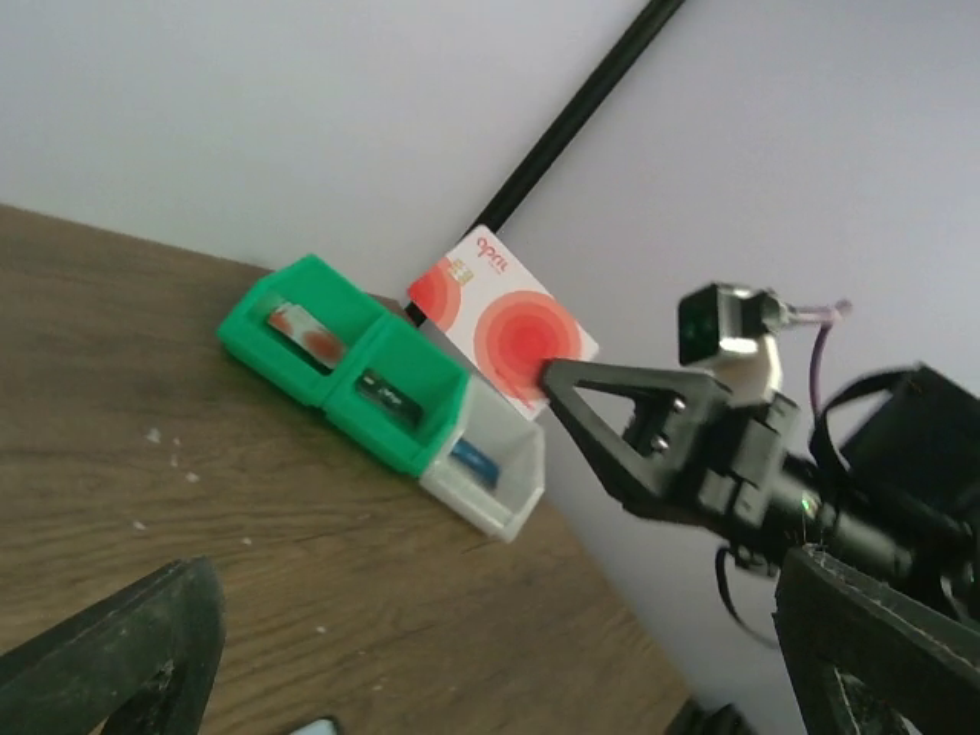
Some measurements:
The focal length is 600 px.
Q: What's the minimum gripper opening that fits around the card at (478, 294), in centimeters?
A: roughly 6.9 cm
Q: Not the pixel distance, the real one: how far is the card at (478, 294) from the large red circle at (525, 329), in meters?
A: roughly 0.028 m
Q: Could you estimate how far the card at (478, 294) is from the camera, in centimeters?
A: roughly 28.6 cm
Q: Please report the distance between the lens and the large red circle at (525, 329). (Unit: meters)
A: roughly 0.286 m
